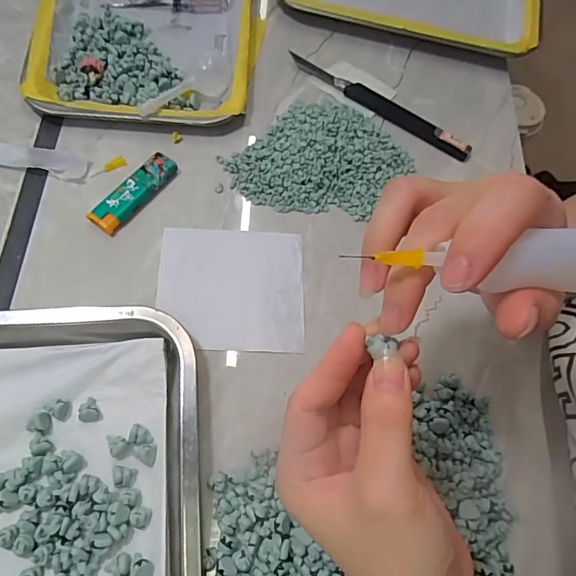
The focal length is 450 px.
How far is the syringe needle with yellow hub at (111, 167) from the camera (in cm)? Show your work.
Edges: (90, 175), (125, 159)
True size: about 3.1 cm
Size in the image = sqrt((125 - 90)^2 + (175 - 159)^2) = 38 px
Depth = focal length * true size / size in the image = 450 * 3.1 / 38 = 36.7 cm
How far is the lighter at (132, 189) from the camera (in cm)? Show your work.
Edges: (98, 228), (172, 159)
True size: about 8.0 cm
Size in the image = sqrt((172 - 98)^2 + (228 - 159)^2) = 101 px
Depth = focal length * true size / size in the image = 450 * 8.0 / 101 = 35.6 cm
